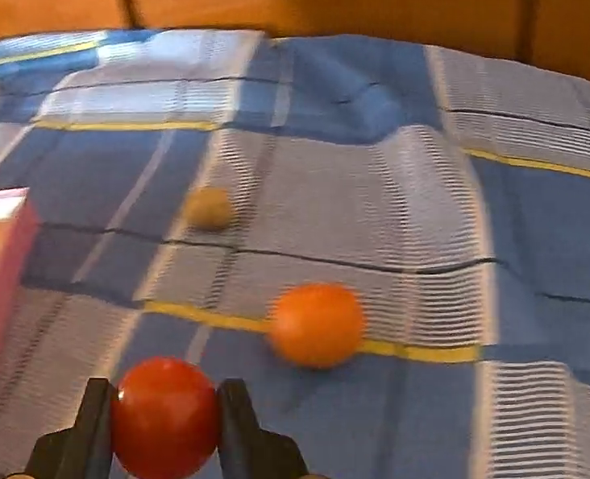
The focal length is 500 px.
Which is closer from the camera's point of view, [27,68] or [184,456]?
[184,456]

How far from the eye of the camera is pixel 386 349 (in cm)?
21.8

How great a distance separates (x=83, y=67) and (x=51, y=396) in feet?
1.256

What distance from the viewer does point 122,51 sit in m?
0.452

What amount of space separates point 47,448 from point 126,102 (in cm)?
33.6

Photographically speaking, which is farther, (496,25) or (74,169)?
(496,25)

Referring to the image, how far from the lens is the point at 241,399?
106 millimetres

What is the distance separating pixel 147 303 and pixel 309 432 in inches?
4.15

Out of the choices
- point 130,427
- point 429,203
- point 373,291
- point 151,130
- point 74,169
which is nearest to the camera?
point 130,427

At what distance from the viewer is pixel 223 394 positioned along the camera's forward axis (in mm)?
108

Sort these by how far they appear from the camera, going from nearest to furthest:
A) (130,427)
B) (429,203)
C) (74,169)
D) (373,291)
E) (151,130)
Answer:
(130,427) < (373,291) < (429,203) < (74,169) < (151,130)

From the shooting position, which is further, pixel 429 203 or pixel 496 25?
pixel 496 25

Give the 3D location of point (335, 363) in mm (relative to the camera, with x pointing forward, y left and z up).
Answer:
(200, -18, -50)

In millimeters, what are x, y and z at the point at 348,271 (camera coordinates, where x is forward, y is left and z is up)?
(251, -27, -16)

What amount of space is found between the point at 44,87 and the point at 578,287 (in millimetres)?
452

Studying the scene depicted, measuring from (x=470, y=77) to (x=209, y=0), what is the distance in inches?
9.70

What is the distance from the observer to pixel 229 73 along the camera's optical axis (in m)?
0.364

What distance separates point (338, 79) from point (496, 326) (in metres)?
0.230

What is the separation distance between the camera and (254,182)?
30.2 centimetres

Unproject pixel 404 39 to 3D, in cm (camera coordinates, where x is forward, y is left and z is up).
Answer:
(42.9, -11.0, 18.3)

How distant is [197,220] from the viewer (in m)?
0.269

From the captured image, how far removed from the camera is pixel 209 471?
6.90 inches

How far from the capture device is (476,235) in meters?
0.243
